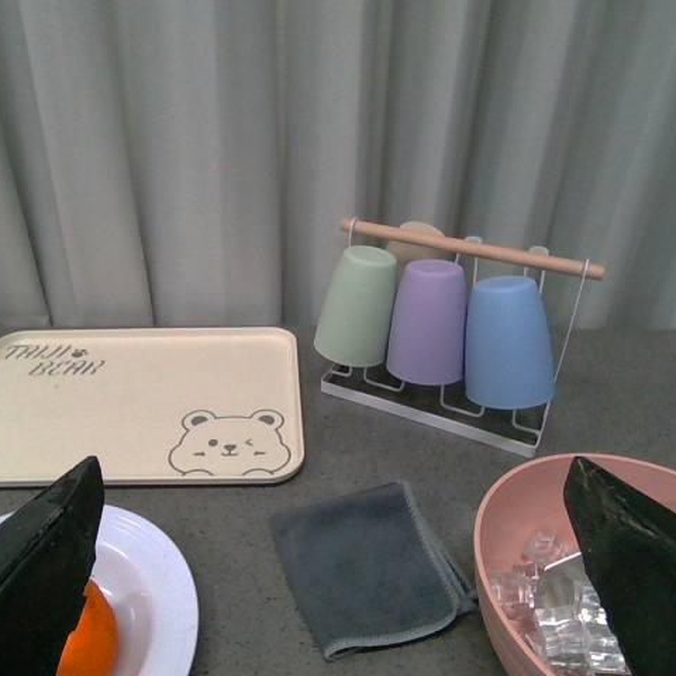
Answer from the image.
<question>For alignment with the orange, what lateral step should the arm take? No need to be exact.</question>
<answer>left: 0.12 meters</answer>
<question>Does pointing the jaws straight at the orange require an upward or a downward shift in the gripper camera image?</question>
<answer>down</answer>
